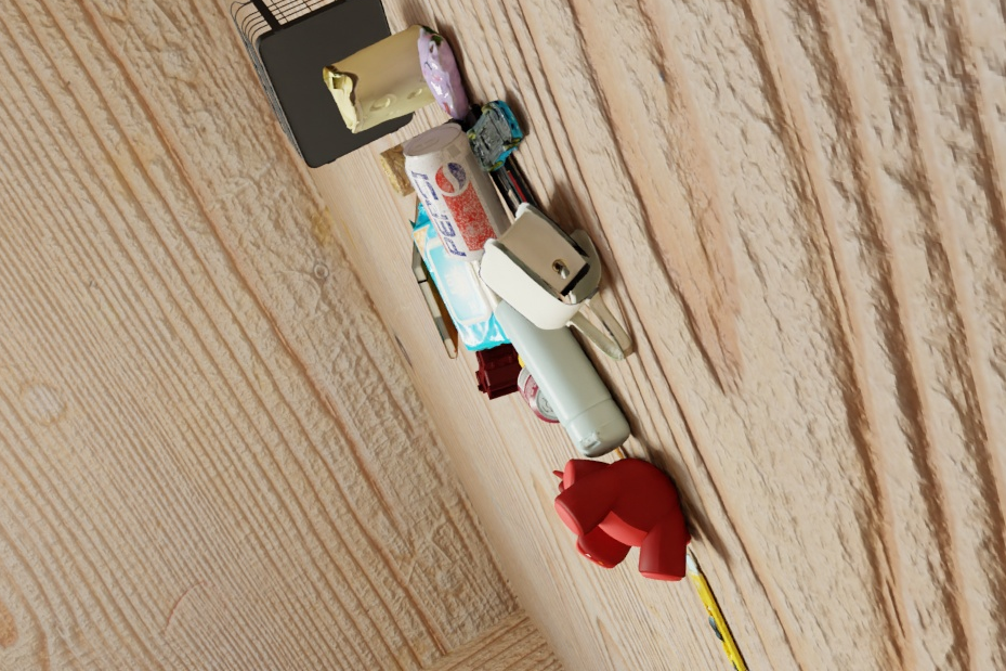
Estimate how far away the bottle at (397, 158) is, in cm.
111.5
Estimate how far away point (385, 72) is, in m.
1.081
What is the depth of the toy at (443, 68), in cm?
105.1
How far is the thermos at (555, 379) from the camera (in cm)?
113.1
